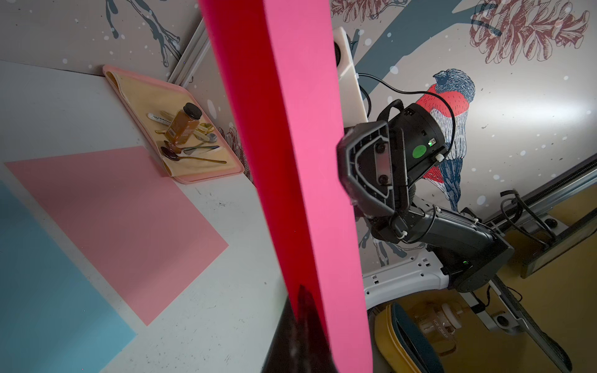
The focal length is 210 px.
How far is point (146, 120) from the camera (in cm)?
54.0
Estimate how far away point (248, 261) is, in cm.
50.6
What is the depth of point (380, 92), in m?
0.616
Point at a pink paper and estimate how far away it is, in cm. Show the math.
Position in the image: (108, 196)
Edges: (73, 155), (188, 285)
Size in the image = sqrt((188 - 73)^2 + (285 - 155)^2) = 174 px
True size: about 29.6 cm
Depth = focal length * true size / size in the image = 210 * 29.6 / 174 = 35.7 cm
